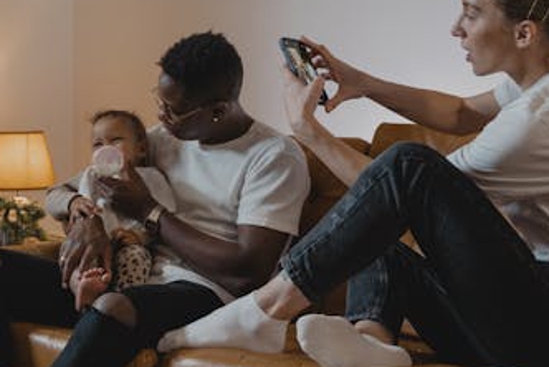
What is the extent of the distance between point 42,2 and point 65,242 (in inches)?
61.9

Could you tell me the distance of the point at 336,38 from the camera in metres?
3.48

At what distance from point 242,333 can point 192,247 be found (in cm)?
34

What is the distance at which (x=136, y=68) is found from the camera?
3928 mm

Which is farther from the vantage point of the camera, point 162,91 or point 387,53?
point 387,53

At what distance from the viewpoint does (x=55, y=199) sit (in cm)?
261

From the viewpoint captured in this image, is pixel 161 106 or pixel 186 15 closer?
pixel 161 106

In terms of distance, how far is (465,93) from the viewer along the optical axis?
3.20 meters

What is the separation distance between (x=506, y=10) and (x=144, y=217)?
3.06 feet

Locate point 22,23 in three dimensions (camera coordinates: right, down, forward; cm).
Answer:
(-86, -54, 371)

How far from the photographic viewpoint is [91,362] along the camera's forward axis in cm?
208

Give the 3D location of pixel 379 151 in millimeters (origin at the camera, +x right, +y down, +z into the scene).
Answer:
(260, -80, 2713)

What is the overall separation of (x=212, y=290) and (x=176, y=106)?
17.3 inches

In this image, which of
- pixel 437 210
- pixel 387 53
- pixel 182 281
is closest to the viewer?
pixel 437 210

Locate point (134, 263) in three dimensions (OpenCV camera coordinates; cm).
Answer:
(-31, 18, 242)

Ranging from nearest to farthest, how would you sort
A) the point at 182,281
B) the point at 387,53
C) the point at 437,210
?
the point at 437,210
the point at 182,281
the point at 387,53

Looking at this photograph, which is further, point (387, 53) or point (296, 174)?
point (387, 53)

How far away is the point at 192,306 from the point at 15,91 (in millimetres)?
1670

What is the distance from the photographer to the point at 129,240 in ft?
8.08

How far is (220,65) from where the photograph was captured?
8.17 feet

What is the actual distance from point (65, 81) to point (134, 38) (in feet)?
0.97

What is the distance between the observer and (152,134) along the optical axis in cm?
267

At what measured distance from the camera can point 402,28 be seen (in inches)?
131
